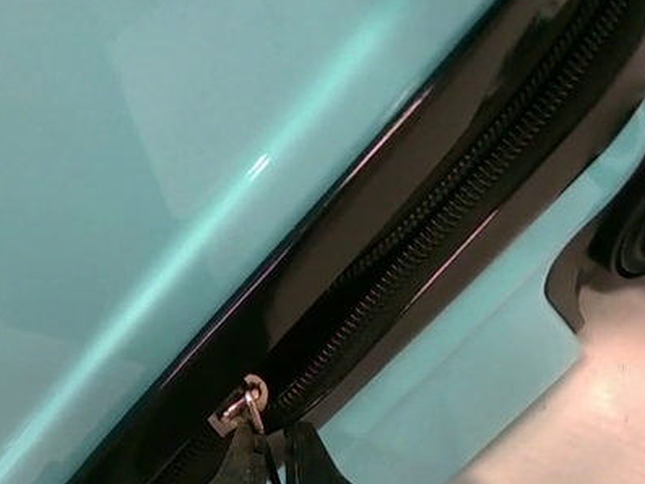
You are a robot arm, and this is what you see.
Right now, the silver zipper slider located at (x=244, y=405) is 1.3 cm from the gripper tips.
